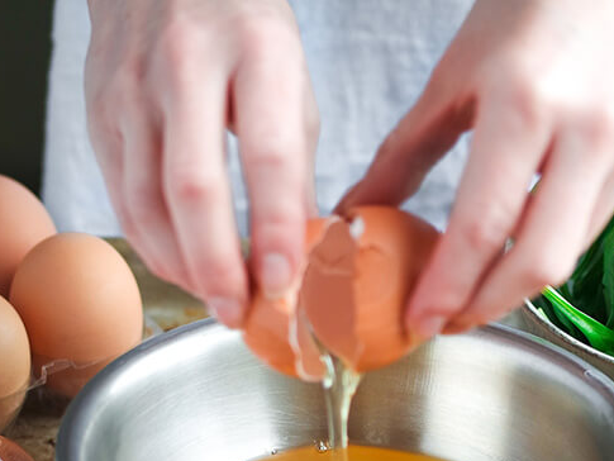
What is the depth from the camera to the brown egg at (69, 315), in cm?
64.7
